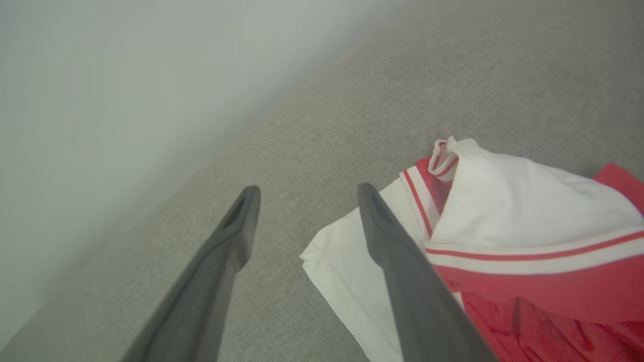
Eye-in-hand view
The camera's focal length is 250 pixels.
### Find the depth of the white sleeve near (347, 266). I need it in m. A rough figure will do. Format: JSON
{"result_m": 0.22}

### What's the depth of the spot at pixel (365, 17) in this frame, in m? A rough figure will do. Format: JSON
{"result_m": 0.51}

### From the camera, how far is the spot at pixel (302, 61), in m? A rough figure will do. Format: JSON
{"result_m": 0.48}

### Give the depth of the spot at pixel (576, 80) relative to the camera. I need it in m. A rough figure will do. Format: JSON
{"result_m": 0.26}

